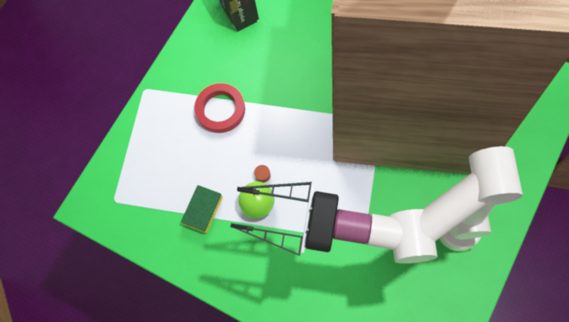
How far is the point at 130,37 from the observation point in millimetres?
2612

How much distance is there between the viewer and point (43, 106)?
253.8 centimetres

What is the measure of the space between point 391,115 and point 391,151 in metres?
0.188

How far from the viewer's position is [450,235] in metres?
1.295

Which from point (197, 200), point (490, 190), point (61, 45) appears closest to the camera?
point (490, 190)

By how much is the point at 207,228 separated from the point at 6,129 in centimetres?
151.5

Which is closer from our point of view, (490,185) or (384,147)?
(490,185)

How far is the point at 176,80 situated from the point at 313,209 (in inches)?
25.15

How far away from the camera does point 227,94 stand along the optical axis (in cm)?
146.6

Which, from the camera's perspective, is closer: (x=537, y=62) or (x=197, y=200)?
(x=537, y=62)

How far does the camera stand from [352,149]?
1.315 m

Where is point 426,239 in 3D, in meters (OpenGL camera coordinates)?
(0.219, -0.122, -0.983)

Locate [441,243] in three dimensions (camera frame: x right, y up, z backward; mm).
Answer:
(326, -172, -1326)

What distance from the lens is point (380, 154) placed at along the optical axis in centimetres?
132.1

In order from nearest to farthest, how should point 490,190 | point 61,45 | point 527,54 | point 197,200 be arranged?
point 527,54, point 490,190, point 197,200, point 61,45

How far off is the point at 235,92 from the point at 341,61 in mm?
527

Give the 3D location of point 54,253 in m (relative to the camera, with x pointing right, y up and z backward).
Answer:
(-0.843, -0.341, -2.337)

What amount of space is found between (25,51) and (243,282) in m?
1.775

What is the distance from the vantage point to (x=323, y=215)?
998 millimetres

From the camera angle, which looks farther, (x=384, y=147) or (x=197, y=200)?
(x=197, y=200)

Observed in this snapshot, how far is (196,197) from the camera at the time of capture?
4.495 feet

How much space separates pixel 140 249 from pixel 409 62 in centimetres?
73.8

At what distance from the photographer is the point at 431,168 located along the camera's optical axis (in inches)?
53.70
